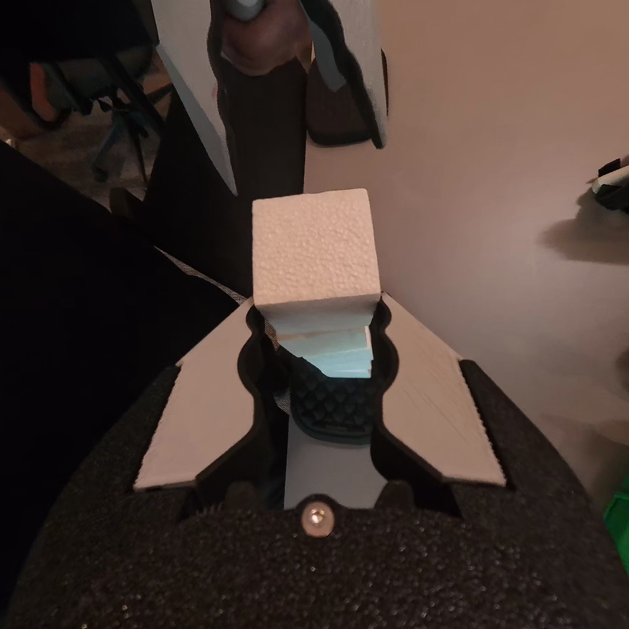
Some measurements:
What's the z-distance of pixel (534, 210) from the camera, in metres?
It's about 0.380 m away.
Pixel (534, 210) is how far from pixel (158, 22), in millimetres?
They're about 423 mm apart.
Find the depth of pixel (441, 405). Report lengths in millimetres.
It's 77 mm away.
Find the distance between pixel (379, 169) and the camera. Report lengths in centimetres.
It's 44.8 cm away.
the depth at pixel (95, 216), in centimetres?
Maybe 22.7 cm.
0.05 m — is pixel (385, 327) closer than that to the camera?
No.
